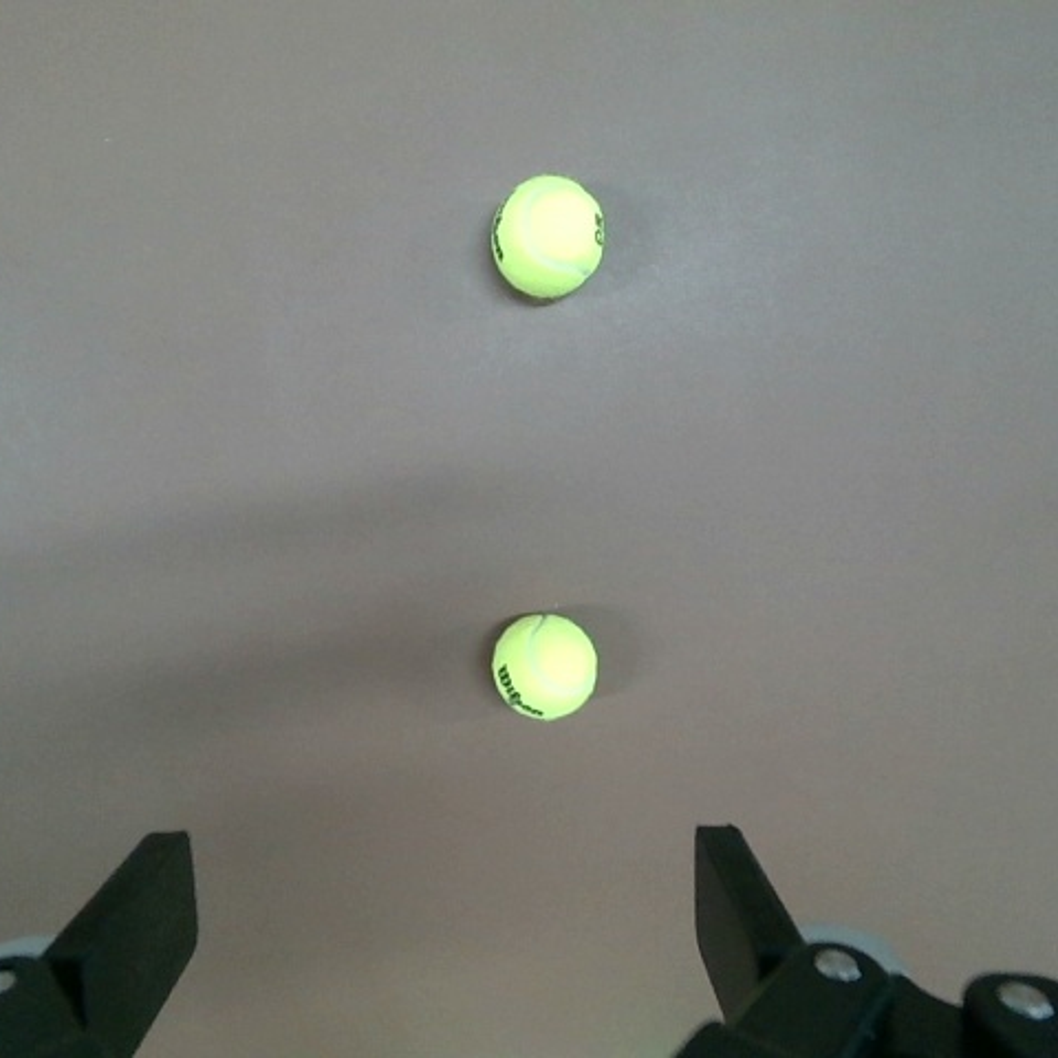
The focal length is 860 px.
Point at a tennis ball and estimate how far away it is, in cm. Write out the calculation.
Pixel: (547, 230)
Opposite edges: (506, 279), (590, 195)
Apparent span = sqrt((590 - 506)^2 + (279 - 195)^2) = 119 px
Physical span ≈ 6.7 cm
Distance from the camera = focal length * physical span / apparent span = 860 * 6.7 / 119 = 48.4 cm
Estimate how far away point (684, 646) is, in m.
0.59
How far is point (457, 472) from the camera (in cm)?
56.6
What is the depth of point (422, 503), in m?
0.57
